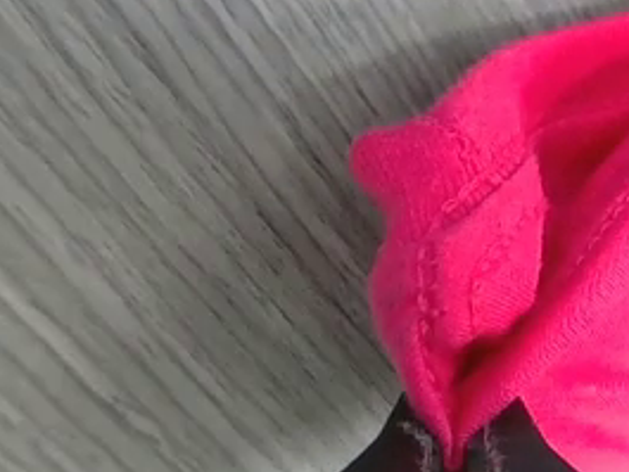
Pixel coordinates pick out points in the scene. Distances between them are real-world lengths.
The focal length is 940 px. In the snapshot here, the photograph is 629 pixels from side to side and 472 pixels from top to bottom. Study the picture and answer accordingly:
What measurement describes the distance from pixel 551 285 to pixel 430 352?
28 millimetres

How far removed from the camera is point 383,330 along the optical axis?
0.146 metres

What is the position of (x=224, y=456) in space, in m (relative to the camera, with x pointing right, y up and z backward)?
(-0.014, -0.034, -0.148)

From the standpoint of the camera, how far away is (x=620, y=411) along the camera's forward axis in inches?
6.72

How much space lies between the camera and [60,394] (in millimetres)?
139

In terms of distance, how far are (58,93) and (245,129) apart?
0.084 ft

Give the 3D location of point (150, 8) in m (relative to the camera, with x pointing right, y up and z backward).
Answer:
(-0.022, 0.031, -0.134)

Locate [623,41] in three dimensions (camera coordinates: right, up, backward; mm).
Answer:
(53, 34, -156)

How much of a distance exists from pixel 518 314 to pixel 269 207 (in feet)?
0.142

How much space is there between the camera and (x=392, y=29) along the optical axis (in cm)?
14.5

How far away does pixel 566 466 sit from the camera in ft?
0.325

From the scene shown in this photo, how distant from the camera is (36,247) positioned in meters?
0.135

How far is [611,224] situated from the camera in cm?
15.4

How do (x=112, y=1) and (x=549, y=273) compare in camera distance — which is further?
(x=549, y=273)

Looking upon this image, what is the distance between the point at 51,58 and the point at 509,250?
0.071 meters

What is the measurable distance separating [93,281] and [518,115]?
7.0cm

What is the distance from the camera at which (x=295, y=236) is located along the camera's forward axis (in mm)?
146

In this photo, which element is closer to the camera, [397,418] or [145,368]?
[397,418]

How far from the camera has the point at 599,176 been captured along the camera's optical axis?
0.159 meters
